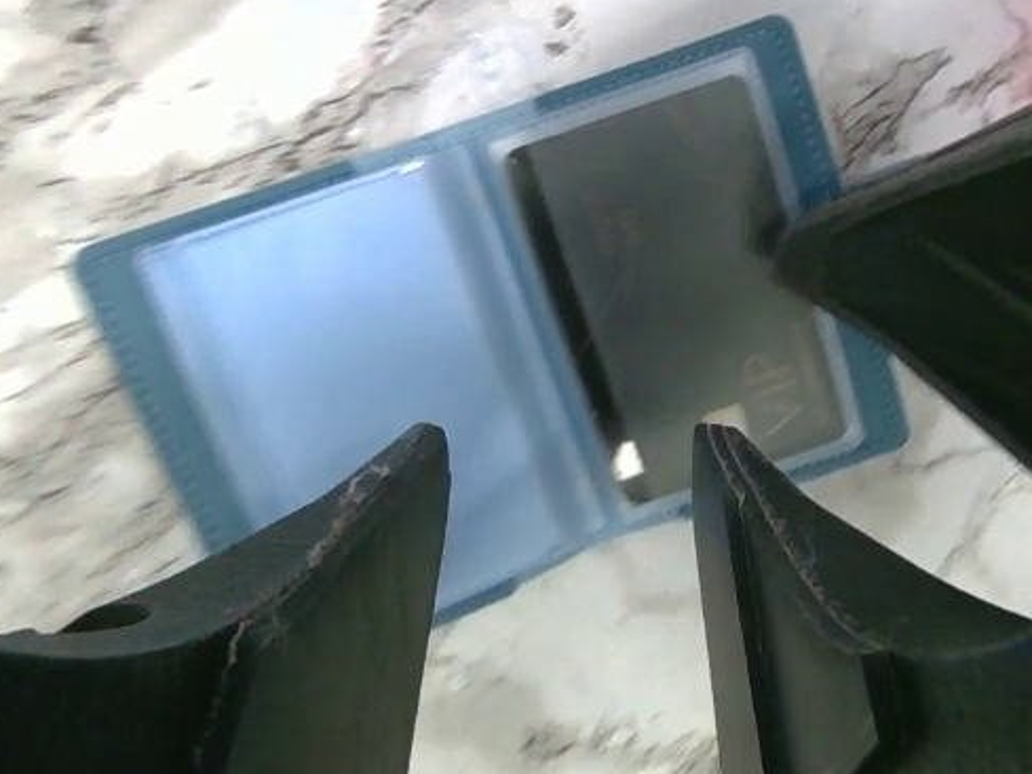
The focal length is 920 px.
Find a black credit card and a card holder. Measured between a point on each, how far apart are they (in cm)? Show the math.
Black credit card: at (651, 207), depth: about 19.7 cm
Card holder: at (501, 285), depth: about 19.8 cm
Offset in the image plane: about 3.6 cm
Depth offset = 19.8 - 19.7 = 0.1 cm
Distance = sqrt(offset in the image plane^2 + depth offset^2) = sqrt(3.6^2 + 0.1^2) = 3.6 cm
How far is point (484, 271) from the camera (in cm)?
19.7
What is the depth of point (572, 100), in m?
0.195
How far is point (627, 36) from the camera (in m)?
0.212
